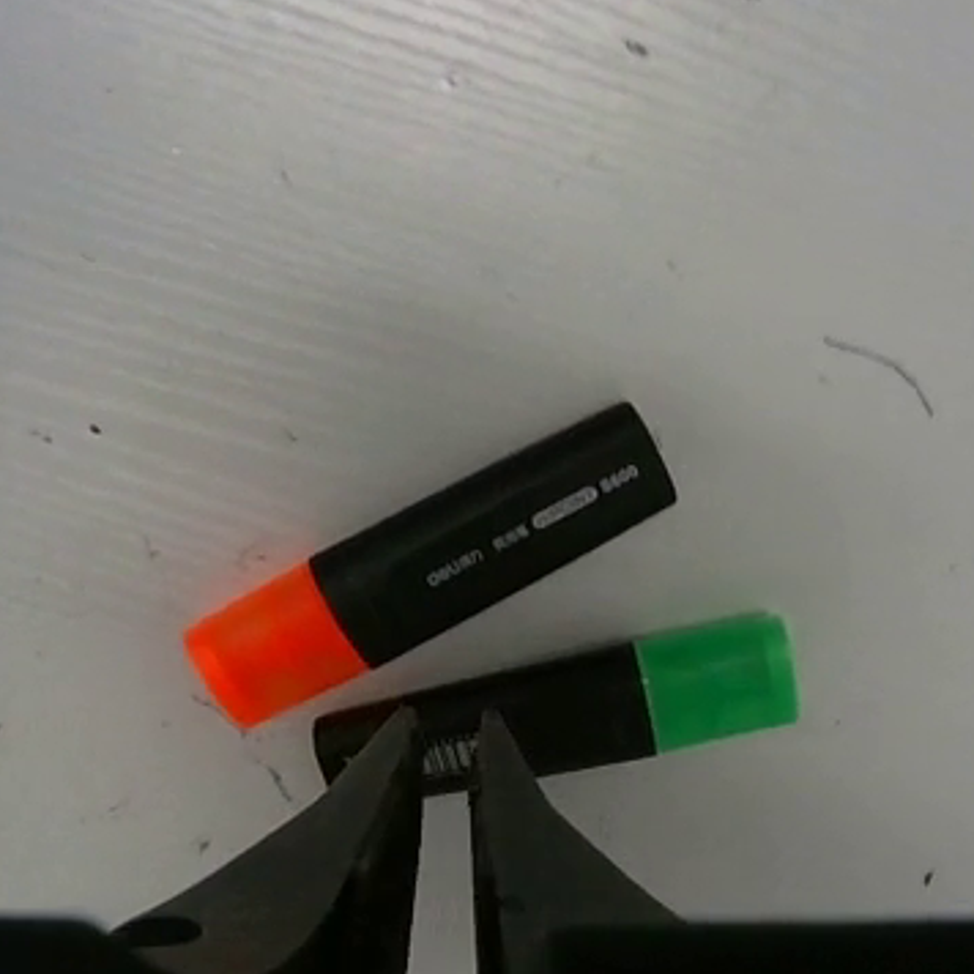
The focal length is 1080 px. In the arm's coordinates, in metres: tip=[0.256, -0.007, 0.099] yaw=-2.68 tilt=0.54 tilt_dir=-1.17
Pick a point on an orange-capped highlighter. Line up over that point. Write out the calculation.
Orange-capped highlighter: at (414, 575)
Going straight down, the gripper lands at: (447, 575)
Offset right in the picture ≈ -0.007 m
Offset up in the picture ≈ 0.000 m
Picture right, in the arm's axes = (cos(yaw), sin(yaw)) = (cos(-2.68), sin(-2.68)) = (-0.895, -0.445)
Picture up, in the arm's axes = (-sin(yaw), cos(yaw)) = (0.445, -0.895)
Move = offset right · picture right + offset up · picture up = -0.007 · (-0.895, -0.445) + 0.000 · (0.445, -0.895) = (0.006, 0.003) m
Goal = tip + move = (0.256, -0.007) + (0.006, 0.003) = (0.262, -0.004) m
Distance to move = √(0.006² + 0.003²) = 0.007 m
Already lined up (within 0.02 m)? 0.007 < 0.02, so yes
